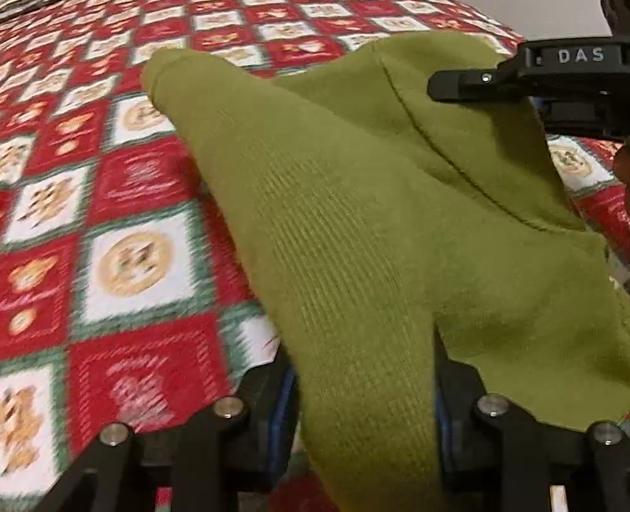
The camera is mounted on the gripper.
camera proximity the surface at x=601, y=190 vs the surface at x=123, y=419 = The surface at x=123, y=419
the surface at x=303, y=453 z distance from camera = 153 mm
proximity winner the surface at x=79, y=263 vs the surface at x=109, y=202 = The surface at x=79, y=263
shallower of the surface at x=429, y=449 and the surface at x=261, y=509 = The surface at x=429, y=449
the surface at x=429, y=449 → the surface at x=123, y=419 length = 152 mm
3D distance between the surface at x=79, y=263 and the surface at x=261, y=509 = 190 mm
